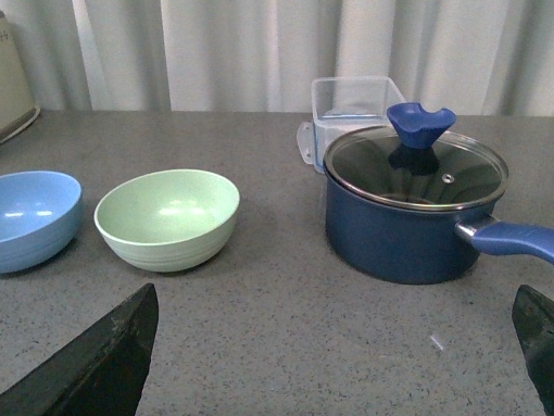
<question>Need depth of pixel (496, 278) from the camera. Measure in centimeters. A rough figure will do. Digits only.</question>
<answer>39</answer>
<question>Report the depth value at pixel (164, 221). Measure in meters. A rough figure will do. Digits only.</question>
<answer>0.47</answer>
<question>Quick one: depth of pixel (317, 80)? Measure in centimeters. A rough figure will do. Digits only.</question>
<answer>70</answer>
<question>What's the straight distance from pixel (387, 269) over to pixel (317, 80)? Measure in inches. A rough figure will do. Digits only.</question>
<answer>16</answer>
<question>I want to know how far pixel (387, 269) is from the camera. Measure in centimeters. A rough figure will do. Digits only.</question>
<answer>39</answer>
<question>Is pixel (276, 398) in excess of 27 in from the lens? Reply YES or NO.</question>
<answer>NO</answer>
